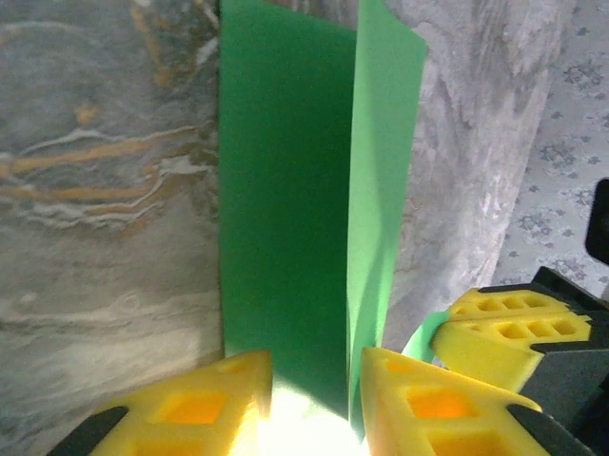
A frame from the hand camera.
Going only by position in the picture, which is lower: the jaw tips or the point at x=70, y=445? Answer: In the picture, the point at x=70, y=445 appears lower than the jaw tips.
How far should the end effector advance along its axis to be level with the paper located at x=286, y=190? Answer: Looks like 0.8 cm.
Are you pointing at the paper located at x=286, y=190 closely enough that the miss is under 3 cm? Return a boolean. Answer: False
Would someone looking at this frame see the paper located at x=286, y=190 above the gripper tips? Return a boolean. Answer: True.
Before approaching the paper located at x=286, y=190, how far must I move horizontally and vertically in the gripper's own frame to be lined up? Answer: It's 0.6 cm left and 4.4 cm up.
